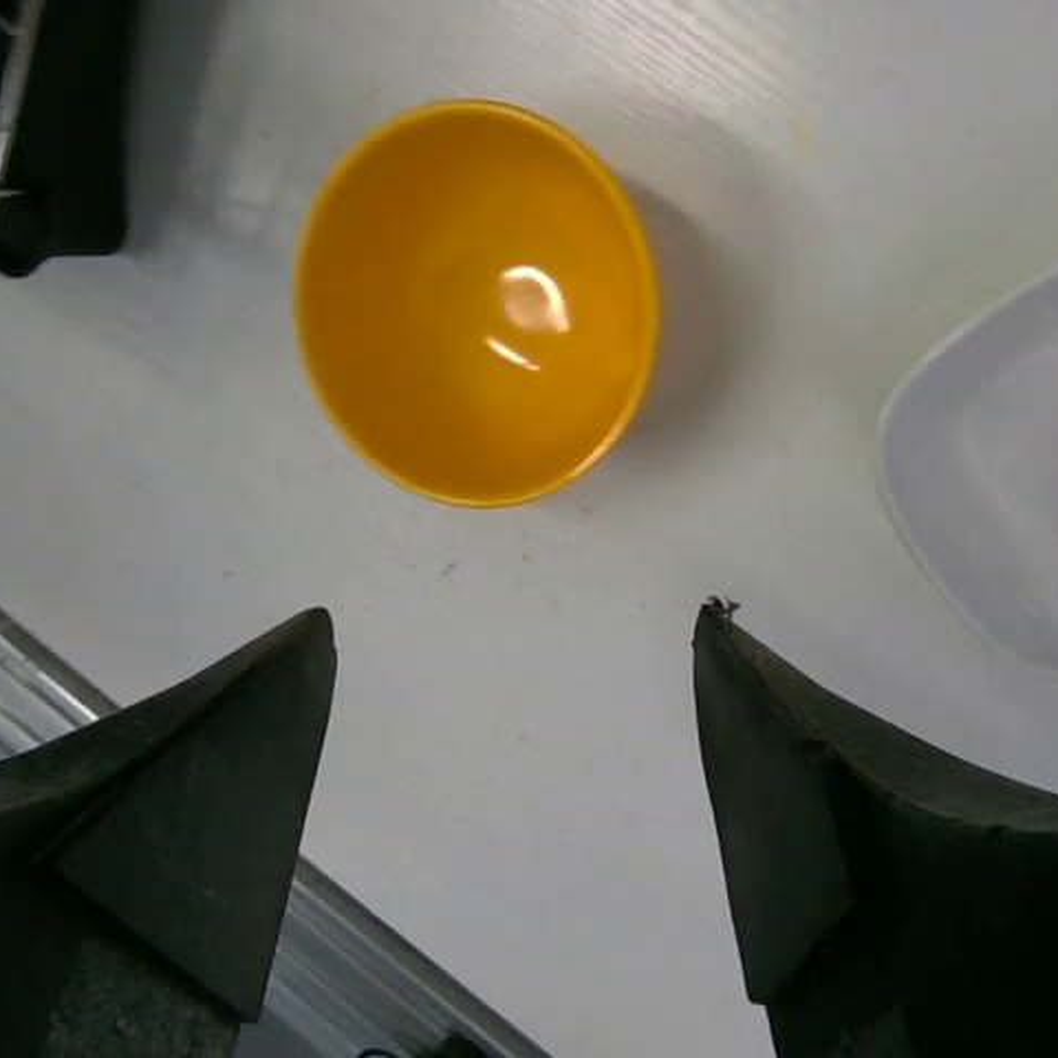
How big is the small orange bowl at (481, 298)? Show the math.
Actual size: about 10.9 cm
Opposite edges: (477, 102), (477, 505)
Size in the image = 505 - 102 = 403 px
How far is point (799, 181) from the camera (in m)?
0.254
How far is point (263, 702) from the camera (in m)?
0.112
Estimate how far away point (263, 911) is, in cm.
11.3
